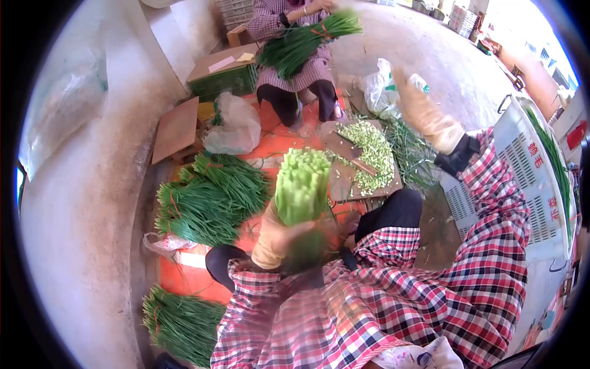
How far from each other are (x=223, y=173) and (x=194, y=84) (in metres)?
0.892

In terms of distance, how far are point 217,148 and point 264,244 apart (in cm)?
79.1

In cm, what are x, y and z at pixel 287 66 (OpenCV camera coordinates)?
(-9.6, -56.3, 77.0)

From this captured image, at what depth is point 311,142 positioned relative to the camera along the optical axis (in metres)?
1.054

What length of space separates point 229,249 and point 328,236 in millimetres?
505

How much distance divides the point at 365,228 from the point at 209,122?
1213 mm

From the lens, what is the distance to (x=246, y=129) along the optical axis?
99.8 cm

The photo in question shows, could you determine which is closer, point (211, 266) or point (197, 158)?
point (211, 266)

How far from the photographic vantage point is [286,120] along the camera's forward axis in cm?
106.7

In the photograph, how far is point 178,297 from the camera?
2.137 feet

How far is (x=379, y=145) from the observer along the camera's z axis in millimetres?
834

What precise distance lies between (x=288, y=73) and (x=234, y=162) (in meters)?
0.540

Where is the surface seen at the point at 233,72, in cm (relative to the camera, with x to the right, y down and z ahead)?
(-51.6, -79.4, 109.1)

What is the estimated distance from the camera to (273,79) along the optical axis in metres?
0.736

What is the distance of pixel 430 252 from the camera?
784 mm

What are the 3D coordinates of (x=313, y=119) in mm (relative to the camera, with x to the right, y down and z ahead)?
(41, -400, 1105)

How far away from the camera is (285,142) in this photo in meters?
1.044

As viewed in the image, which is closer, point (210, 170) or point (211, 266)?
point (211, 266)

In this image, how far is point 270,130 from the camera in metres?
1.112

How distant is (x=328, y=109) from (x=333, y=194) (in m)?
0.507
